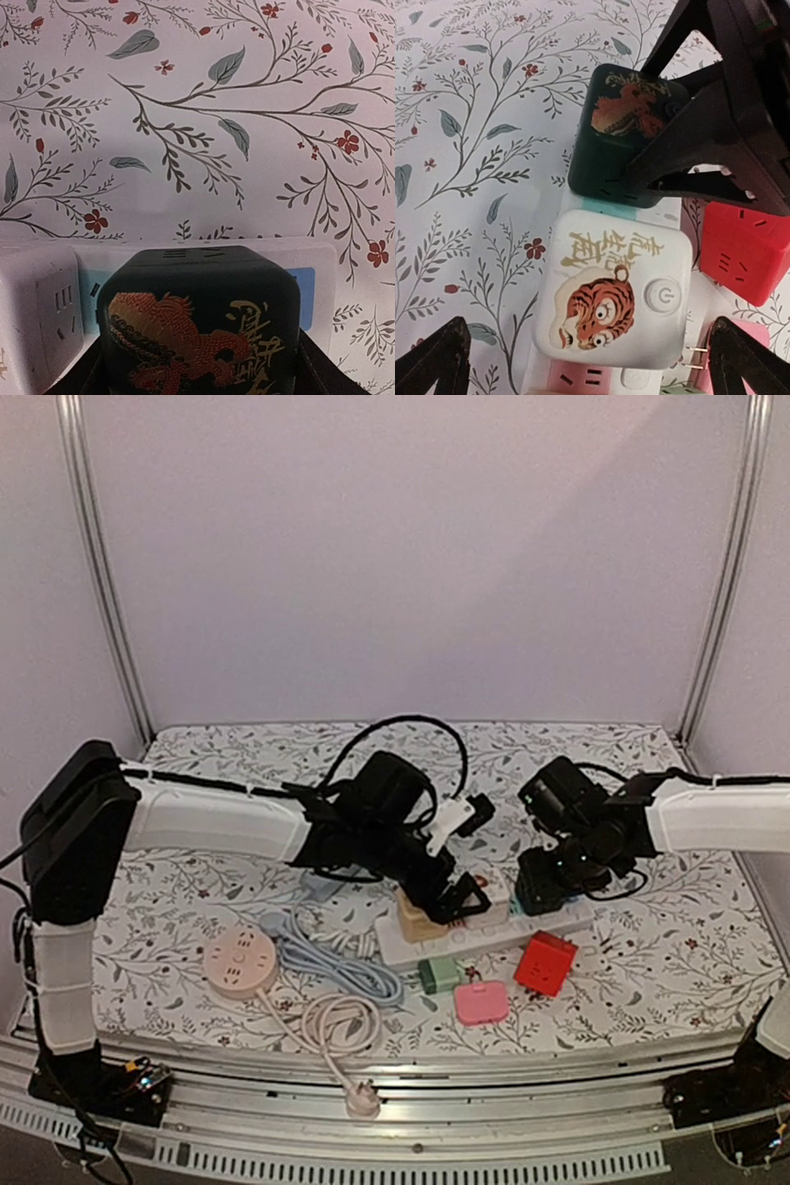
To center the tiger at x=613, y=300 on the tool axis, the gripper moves 0.8cm to the right and 1.5cm up.
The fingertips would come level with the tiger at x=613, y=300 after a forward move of 0.5cm.
